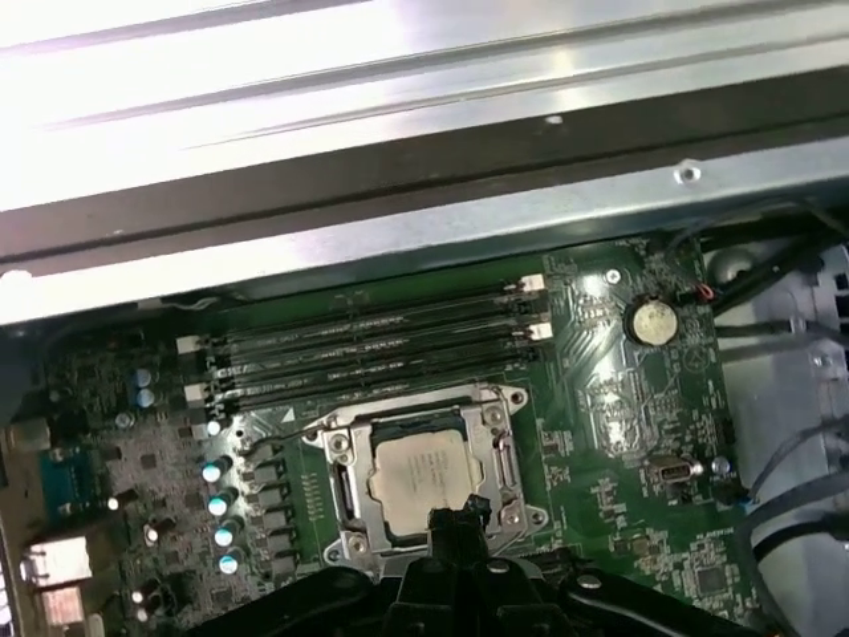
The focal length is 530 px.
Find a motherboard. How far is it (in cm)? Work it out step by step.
Location: (267, 443)
Opposite edges: (48, 509), (730, 424)
Span in the image = √((730 - 48)² + (509 - 424)²) = 687 px
Physical span ≈ 30.6 cm
Distance from the camera = focal length · physical span / span in the image = 530 · 30.6 / 687 = 23.6 cm
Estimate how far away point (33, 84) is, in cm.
24.6
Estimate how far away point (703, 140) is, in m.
0.09
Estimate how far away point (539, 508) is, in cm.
24.0
